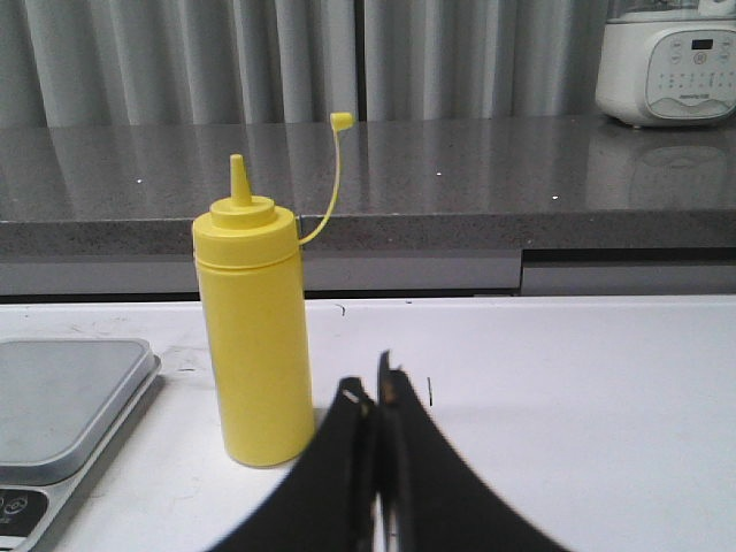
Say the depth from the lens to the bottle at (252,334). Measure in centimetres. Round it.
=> It's about 33 centimeters away.
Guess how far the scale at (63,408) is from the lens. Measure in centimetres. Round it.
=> Roughly 38 centimeters.
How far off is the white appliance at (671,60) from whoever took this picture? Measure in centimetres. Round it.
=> The camera is 85 centimeters from the white appliance at (671,60).
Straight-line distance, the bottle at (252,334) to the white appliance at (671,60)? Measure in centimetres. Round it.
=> Roughly 81 centimeters in a straight line.
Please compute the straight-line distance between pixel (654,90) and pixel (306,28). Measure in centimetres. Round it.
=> I'd say 64 centimeters.
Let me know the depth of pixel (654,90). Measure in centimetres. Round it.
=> Estimated at 87 centimeters.
